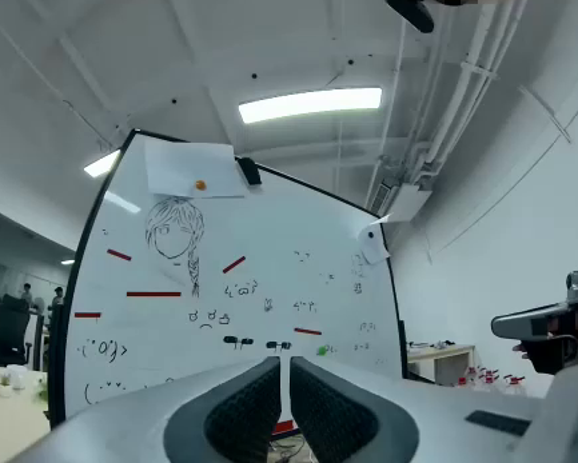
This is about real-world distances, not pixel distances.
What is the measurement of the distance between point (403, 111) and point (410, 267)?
100.35 inches

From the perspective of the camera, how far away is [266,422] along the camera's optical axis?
7.4 cm

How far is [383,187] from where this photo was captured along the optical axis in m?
2.802

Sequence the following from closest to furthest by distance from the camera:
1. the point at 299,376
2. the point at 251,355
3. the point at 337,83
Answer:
1. the point at 299,376
2. the point at 251,355
3. the point at 337,83

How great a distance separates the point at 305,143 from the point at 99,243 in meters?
2.681

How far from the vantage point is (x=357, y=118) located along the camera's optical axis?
2260 mm

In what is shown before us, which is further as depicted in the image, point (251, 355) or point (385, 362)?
point (385, 362)

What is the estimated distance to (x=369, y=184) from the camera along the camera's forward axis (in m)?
3.227

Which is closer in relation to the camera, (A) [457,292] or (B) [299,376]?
(B) [299,376]

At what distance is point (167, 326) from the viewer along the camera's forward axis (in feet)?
1.255

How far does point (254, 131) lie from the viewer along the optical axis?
2525 millimetres

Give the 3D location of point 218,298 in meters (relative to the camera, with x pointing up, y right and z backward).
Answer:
(-0.168, -0.181, -0.476)

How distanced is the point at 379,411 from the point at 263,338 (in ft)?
1.656

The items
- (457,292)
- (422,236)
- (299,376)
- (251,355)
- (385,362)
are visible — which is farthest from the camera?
(422,236)

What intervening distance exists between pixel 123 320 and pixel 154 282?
0.114m

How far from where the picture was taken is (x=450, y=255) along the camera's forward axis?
253.7 centimetres

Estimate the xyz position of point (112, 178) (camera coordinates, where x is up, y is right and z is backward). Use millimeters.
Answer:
(165, -485, -449)

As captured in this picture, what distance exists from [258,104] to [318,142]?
1.247 meters

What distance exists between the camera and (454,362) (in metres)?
1.733

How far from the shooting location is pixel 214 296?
1.547 ft

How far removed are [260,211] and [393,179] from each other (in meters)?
2.745

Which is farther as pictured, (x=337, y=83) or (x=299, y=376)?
(x=337, y=83)

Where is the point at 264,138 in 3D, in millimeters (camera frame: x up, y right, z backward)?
(1259, -310, -2613)
